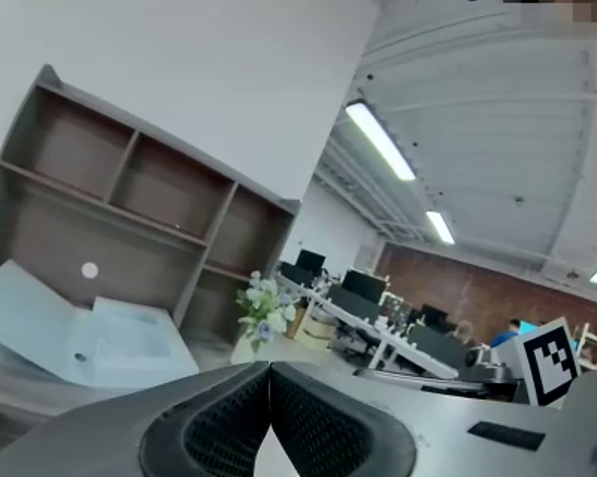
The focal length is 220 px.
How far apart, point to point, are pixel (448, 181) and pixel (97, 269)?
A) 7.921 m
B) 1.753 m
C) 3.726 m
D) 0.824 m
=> C
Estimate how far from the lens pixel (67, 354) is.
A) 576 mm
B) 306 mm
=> B
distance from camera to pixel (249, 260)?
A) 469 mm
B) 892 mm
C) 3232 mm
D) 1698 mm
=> B
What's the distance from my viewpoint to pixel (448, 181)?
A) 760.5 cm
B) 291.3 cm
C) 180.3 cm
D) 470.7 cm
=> B
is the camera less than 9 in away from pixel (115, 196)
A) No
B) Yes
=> A
